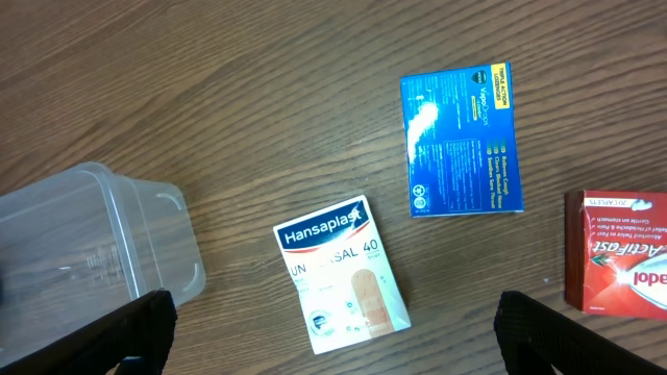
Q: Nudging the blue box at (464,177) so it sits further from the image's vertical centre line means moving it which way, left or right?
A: Right
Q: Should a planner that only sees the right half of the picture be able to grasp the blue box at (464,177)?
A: Yes
